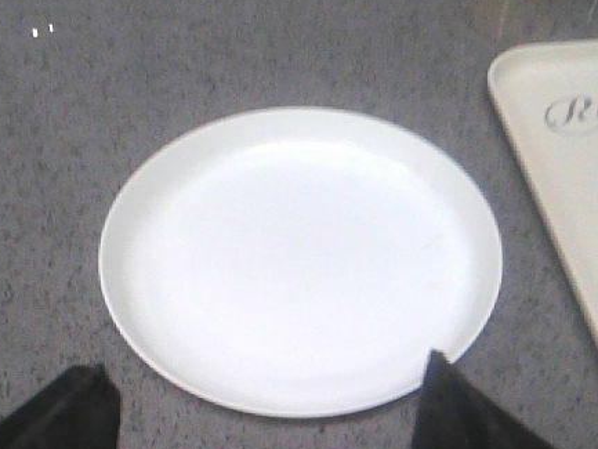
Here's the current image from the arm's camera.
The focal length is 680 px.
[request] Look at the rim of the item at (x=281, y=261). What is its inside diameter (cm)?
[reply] 17.2
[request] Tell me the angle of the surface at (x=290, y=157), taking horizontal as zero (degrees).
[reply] 19
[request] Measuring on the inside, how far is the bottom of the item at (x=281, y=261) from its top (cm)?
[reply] 1.7
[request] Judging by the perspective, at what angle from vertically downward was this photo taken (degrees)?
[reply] 42
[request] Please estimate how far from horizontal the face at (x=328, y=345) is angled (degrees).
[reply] 2
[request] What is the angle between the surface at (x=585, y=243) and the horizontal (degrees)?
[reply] 2
